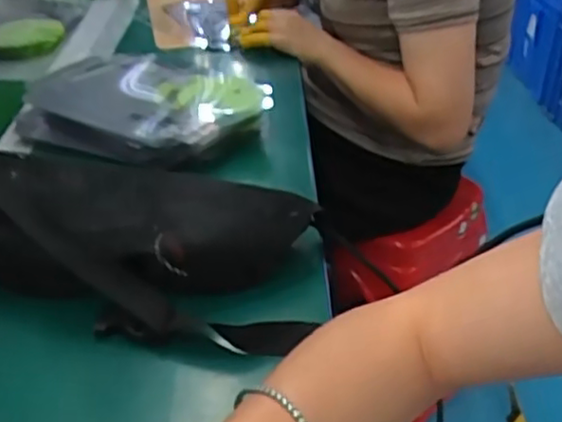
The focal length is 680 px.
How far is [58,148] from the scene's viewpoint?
695 millimetres

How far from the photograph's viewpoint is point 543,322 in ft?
1.11

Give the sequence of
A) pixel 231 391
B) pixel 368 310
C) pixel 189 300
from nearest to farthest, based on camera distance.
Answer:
pixel 368 310 < pixel 231 391 < pixel 189 300

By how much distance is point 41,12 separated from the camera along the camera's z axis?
980mm

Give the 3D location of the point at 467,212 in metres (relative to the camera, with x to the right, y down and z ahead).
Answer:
(0.306, 0.003, 1.103)

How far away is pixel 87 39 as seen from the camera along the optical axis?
0.93 metres

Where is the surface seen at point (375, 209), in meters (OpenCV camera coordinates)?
(0.141, -0.003, 1.001)

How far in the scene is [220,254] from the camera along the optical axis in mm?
522

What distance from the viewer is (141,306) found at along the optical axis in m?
0.48

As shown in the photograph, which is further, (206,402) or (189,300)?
(189,300)

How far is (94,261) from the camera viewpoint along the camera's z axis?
47.5cm

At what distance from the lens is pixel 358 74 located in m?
0.93

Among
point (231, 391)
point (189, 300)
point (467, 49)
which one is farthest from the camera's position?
point (467, 49)

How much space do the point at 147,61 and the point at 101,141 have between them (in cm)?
15.2

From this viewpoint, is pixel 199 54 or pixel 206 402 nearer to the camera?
pixel 206 402

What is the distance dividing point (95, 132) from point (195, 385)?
31.8 centimetres

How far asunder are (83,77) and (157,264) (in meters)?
0.35

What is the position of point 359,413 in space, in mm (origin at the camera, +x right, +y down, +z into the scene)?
(42, 108, 358)

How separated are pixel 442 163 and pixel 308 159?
320mm

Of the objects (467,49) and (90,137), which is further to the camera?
(467,49)

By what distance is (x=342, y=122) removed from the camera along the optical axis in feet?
3.12

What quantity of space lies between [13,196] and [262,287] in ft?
0.66

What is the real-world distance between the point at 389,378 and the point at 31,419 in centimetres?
23.1
